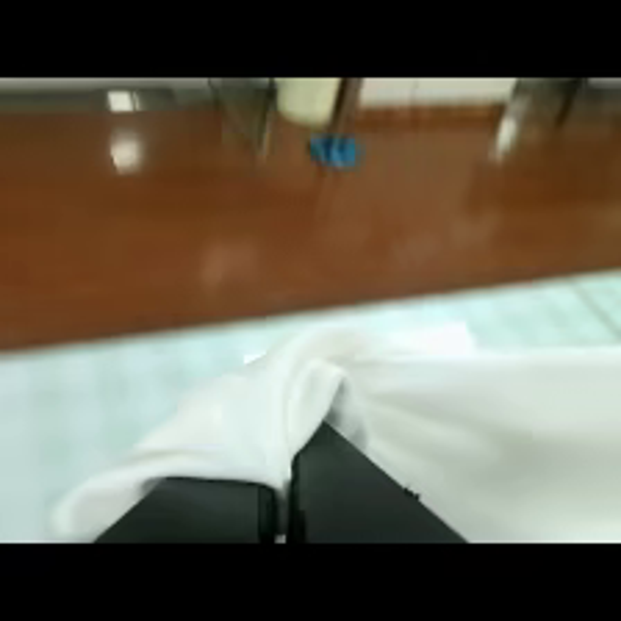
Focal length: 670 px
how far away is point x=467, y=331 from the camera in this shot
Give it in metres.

1.008 metres

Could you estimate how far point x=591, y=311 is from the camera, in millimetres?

1104 millimetres

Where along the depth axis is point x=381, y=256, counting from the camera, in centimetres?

110.0 centimetres

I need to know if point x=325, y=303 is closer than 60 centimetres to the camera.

No

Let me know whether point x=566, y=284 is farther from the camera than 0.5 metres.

Yes

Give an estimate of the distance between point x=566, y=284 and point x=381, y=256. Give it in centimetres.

32.6 centimetres

